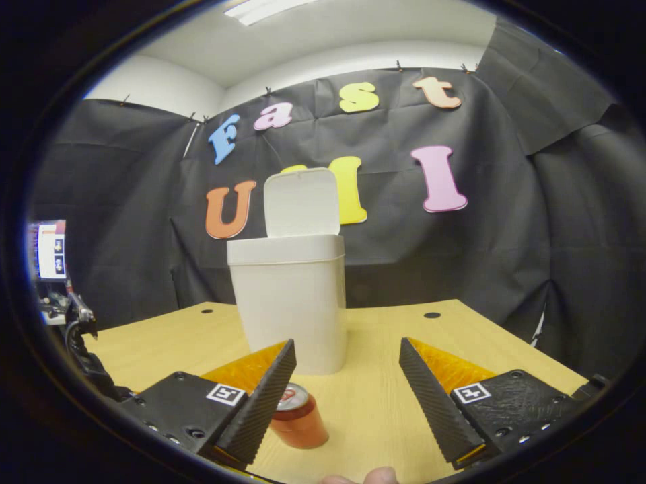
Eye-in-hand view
- the bin at (289, 302) range from camera (m): 0.342
- the spot at pixel (334, 286) range from camera (m): 0.356
- the spot at pixel (416, 227) range from camera (m): 0.699
- the spot at pixel (206, 315) range from camera (m): 0.728
- the spot at pixel (395, 131) range from camera (m): 0.753
- the spot at pixel (311, 366) range from camera (m): 0.345
- the spot at pixel (385, 127) depth (m): 0.770
- the spot at pixel (247, 395) camera range (m): 0.067
